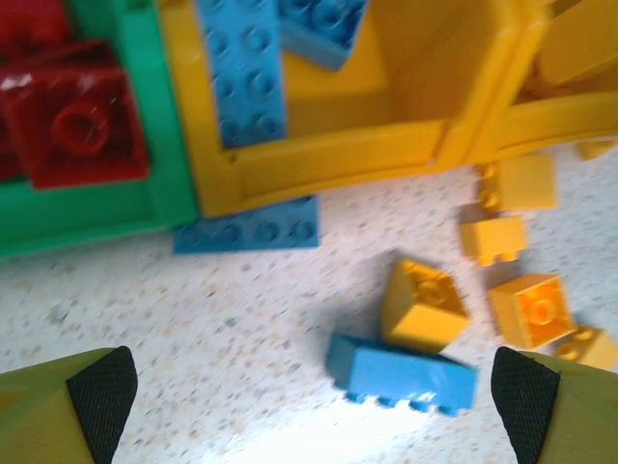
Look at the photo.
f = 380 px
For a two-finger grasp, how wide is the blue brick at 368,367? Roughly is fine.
Approx. 2cm.
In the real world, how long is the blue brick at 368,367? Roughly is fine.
Approx. 7cm.
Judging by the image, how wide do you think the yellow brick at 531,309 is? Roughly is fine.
Approx. 4cm.
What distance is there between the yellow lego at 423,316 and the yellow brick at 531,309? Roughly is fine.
Approx. 7cm.
